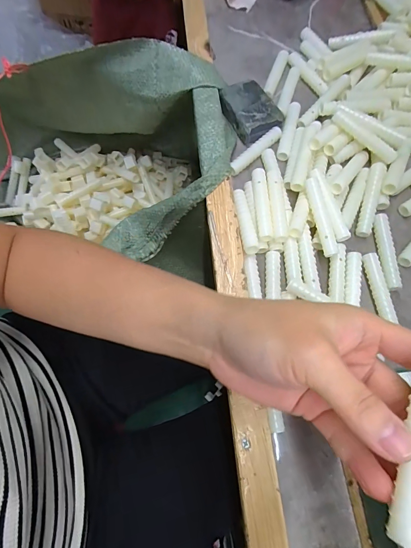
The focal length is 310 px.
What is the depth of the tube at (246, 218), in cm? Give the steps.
Edge pixels: (239, 189), (253, 254)
Physical size: about 6.6 cm
Size in pixels = sqrt((253 - 239)^2 + (254 - 189)^2) = 66 px
Distance from the camera = focal length * physical size / size in pixels = 310 * 6.6 / 66 = 31.0 cm
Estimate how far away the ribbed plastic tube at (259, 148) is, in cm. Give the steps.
Edge pixels: (232, 171), (280, 129)
Physical size: about 7.3 cm
Size in pixels = sqrt((280 - 232)^2 + (171 - 129)^2) = 64 px
Distance from the camera = focal length * physical size / size in pixels = 310 * 7.3 / 64 = 35.4 cm
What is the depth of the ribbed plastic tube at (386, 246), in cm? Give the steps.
Edge pixels: (378, 214), (395, 289)
Physical size: about 7.8 cm
Size in pixels = sqrt((395 - 378)^2 + (289 - 214)^2) = 77 px
Distance from the camera = focal length * physical size / size in pixels = 310 * 7.8 / 77 = 31.4 cm
